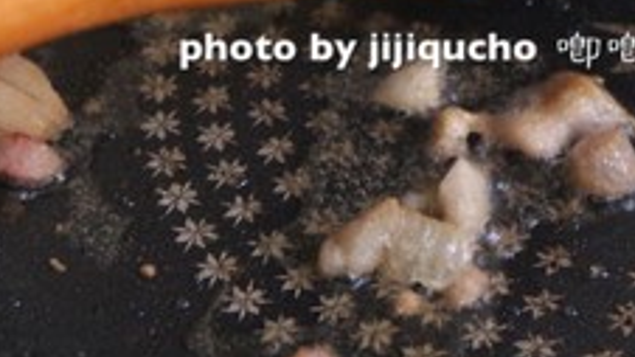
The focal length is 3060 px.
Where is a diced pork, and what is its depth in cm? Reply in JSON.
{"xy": [397, 245], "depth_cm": 39.4}
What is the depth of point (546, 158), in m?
0.41
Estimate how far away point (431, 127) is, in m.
0.41
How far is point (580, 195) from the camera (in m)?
0.40
